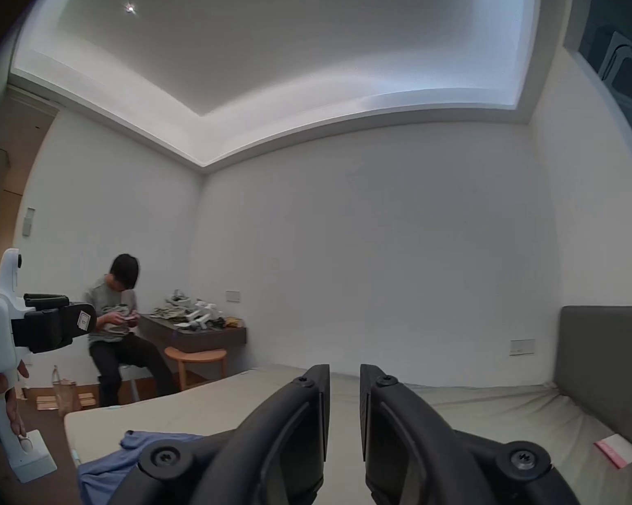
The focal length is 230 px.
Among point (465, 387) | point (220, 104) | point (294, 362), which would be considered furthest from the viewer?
point (220, 104)

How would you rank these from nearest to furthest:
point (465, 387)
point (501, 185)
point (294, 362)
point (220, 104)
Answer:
point (465, 387)
point (501, 185)
point (294, 362)
point (220, 104)

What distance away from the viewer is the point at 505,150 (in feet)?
3.812

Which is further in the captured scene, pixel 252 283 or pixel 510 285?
pixel 252 283

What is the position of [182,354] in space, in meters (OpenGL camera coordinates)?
(-0.896, -0.635, -1.269)

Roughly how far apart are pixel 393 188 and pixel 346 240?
19.30 inches

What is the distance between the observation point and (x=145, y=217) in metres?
1.893

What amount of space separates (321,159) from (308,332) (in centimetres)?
136.0

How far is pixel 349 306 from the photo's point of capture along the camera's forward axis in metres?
1.470

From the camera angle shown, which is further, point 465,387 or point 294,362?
point 294,362

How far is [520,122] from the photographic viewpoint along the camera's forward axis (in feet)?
3.630

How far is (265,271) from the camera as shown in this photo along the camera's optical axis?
183.9cm

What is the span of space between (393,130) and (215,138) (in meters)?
1.939

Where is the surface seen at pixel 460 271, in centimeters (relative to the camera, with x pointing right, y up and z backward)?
(85.9, -10.1, -119.5)

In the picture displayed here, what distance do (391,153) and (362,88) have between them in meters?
0.705

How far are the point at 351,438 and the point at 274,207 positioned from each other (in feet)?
5.632

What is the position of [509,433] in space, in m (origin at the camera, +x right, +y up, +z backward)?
(0.730, -0.702, -0.482)

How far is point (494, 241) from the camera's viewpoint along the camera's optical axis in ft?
3.692

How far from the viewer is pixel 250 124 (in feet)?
7.010

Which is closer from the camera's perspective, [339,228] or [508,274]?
[508,274]

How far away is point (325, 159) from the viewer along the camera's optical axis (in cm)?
180.1

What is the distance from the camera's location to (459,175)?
51.11 inches

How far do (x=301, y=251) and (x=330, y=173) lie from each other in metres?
0.647
